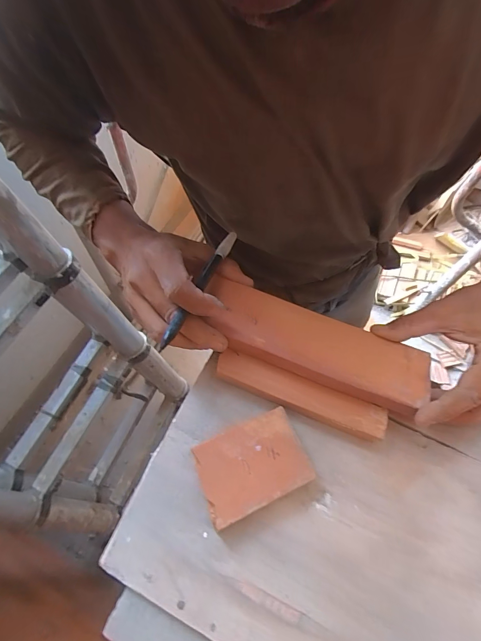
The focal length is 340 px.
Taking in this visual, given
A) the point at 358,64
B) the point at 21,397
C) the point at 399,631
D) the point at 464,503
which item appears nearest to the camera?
the point at 358,64

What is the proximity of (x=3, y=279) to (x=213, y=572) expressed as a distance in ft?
1.85

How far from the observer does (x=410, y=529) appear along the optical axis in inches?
10.47

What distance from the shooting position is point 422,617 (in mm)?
242

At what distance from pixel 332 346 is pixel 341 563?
0.548ft

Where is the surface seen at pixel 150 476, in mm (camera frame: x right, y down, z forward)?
(-75, 129, 280)

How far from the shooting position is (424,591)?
0.819ft

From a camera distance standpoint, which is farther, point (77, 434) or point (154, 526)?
point (77, 434)

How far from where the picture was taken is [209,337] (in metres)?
0.28

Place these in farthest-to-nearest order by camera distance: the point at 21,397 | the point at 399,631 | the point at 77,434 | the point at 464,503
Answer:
the point at 21,397 → the point at 77,434 → the point at 464,503 → the point at 399,631

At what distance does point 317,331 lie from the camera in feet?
1.01

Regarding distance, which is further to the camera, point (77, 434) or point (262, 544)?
point (77, 434)

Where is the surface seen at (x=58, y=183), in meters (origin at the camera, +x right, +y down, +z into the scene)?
(-0.187, -0.141, 0.348)

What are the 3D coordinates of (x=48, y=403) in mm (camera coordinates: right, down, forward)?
(-423, 183, 749)

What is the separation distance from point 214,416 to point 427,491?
0.616 feet

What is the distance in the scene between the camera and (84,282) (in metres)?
0.62

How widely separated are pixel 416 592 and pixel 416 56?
13.83 inches

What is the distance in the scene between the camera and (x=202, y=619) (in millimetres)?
235

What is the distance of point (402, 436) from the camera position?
0.30m

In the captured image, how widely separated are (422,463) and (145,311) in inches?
10.65

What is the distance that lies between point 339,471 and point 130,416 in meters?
0.89

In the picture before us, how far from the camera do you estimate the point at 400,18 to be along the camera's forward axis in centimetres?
16.9

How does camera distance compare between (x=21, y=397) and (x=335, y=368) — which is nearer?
(x=335, y=368)
